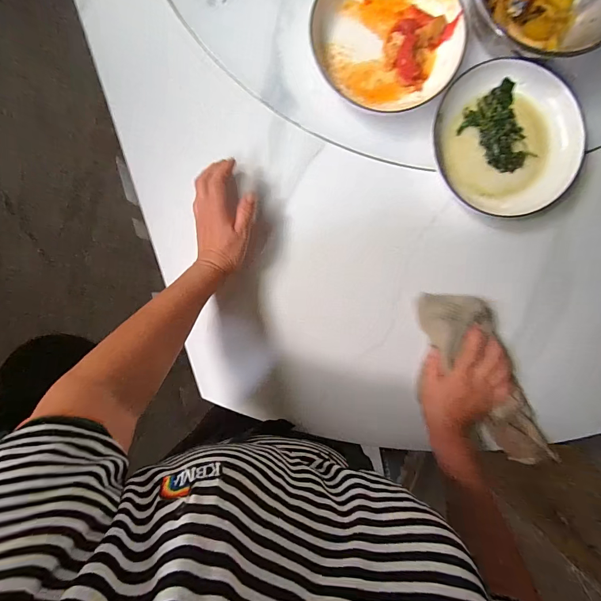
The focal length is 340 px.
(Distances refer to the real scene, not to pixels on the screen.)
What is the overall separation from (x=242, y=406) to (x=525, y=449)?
403mm

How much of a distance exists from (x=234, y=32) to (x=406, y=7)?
24.0cm

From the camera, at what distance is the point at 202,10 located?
0.486m

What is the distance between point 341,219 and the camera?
49.7 cm

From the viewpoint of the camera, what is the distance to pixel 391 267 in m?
0.497

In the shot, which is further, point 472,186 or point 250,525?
point 472,186

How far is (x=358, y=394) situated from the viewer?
0.484m

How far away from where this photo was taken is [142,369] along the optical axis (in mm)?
323

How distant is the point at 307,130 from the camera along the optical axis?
48.0cm

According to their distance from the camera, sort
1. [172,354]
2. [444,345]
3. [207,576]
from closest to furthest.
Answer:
[207,576]
[172,354]
[444,345]

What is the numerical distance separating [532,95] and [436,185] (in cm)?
18.0

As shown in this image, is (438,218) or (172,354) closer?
(172,354)

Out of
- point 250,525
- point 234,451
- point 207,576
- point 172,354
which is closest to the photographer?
point 207,576

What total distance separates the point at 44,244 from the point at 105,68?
0.296 meters

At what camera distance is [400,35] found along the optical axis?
0.470 meters

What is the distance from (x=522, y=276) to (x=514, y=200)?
4.51 inches

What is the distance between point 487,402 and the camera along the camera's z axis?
452 millimetres

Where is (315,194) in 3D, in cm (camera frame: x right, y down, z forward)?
(2.1, -14.8, 48.8)

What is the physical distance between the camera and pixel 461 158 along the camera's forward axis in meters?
0.492

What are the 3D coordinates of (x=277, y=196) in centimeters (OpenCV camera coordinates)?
(-3.3, -14.4, 48.0)

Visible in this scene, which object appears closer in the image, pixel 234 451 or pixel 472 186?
pixel 234 451

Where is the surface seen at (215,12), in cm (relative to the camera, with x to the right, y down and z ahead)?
(-12.1, -40.4, 48.8)

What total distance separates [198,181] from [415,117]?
0.957 ft
